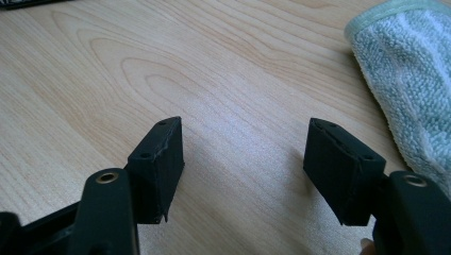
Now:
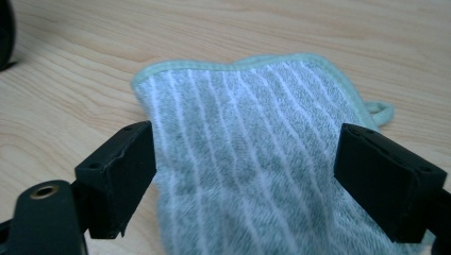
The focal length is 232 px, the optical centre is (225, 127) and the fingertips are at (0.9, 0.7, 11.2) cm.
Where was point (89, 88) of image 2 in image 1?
[253, 27]
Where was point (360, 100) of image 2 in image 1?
out of view
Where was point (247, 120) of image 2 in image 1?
out of view
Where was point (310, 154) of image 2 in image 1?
out of view
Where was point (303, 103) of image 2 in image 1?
out of view
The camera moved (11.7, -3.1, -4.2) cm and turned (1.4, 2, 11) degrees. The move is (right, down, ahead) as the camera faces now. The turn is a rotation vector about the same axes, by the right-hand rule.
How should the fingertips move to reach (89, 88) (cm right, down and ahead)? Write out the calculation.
In image 1: (253, 27)
Lens distortion: small
Without the rotation = (253, 27) rotated by (-1.4, -2, -11) degrees = (226, 31)
Disparity in x = 226 - 89 = 137 px
Pixels from centre = 226 - 225 = 1 px
Depth = (focal length · move right - pixels from centre · move ahead) / disparity = (232 · 11.7 - 1 · (-4.2)) / 137 = (2714.4 - (-4.2)) / 137 = 2718.6 / 137 = 19.8 cm
Right of the camera = (x - centre x) · depth / focal length = (89 - 225) · 19.8 / 232 = -11.6 cm
Down from the camera = (y - centre y) · depth / focal length = (88 - 127) · 19.8 / 232 = -3.3 cm
From the fingertips = (right, down, depth) - fingertips = (-11.6, -3.3, 19.8) - (0.9, 0.7, 11.2) = (-12.5, -4.0, 8.6) cm
Would closing now pinch that exact spot? no
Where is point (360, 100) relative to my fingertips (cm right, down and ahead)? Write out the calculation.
In image 1: out of view, so can't triangulate
Estimated depth ≈ 14.9 cm
Right of the camera = (x - centre x) · depth / focal length = (360 - 225) · 14.9 / 232 = 8.7 cm
Down from the camera = (y - centre y) · depth / focal length = (100 - 127) · 14.9 / 232 = -1.7 cm
From the fingertips = (right, down, depth) - fingertips = (8.7, -1.7, 14.9) - (0.9, 0.7, 11.2) = (7.8, -2.4, 3.7) cm
Would closing now pinch that exact spot? no
